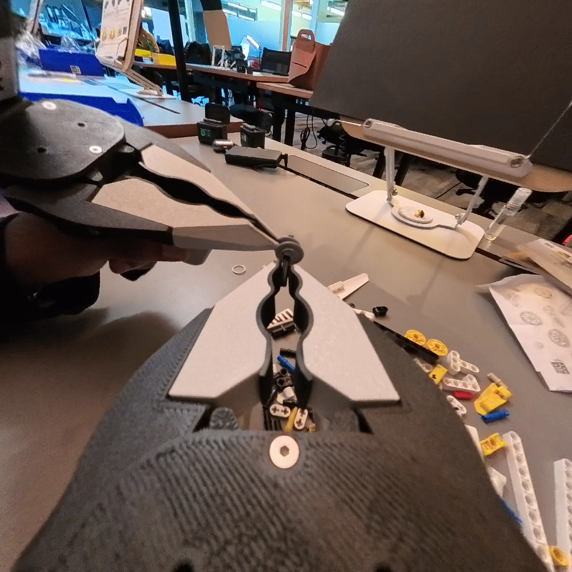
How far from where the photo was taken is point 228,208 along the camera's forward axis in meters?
0.15

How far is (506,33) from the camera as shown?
267 millimetres

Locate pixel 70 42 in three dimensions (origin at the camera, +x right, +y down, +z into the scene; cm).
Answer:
(-118.3, -133.7, 131.5)

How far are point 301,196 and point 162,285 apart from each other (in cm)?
33.1

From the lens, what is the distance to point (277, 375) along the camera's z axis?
0.653 feet

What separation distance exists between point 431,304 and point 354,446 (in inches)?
11.39

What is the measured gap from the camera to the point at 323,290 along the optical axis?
108 mm

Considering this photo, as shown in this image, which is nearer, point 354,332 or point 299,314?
point 354,332

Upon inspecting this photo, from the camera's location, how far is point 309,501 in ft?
0.14

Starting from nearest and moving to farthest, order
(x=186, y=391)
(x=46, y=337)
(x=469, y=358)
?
(x=186, y=391) → (x=46, y=337) → (x=469, y=358)

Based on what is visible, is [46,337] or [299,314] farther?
[46,337]

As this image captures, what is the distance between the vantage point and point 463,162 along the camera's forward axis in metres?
0.30

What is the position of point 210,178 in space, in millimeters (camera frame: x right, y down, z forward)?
(-50, -71, 158)

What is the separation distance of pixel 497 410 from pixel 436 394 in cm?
20.6

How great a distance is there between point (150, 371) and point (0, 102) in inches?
6.69

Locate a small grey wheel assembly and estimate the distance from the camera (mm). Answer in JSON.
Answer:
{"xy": [289, 247], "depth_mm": 147}

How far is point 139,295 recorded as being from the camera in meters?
0.25

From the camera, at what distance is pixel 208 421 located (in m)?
0.06
